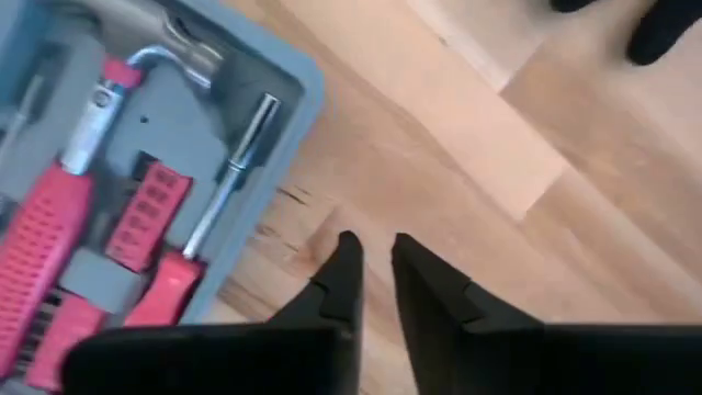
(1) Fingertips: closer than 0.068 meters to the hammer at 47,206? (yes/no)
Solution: No.
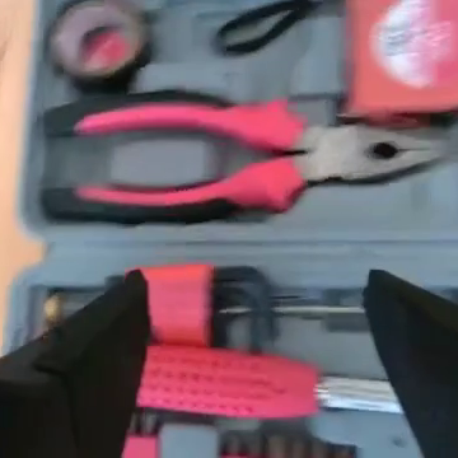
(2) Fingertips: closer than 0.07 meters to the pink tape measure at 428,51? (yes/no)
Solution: No.
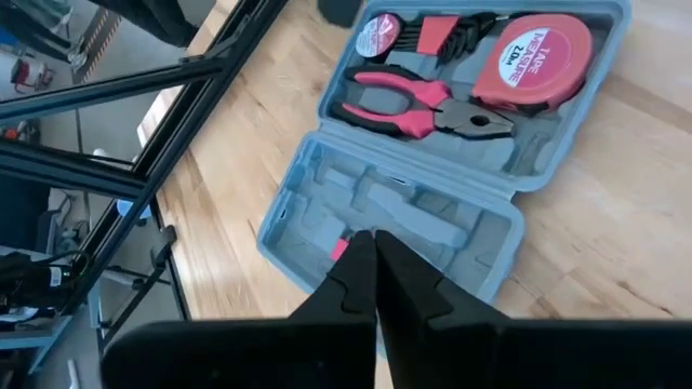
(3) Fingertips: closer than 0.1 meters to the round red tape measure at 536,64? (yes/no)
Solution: No.
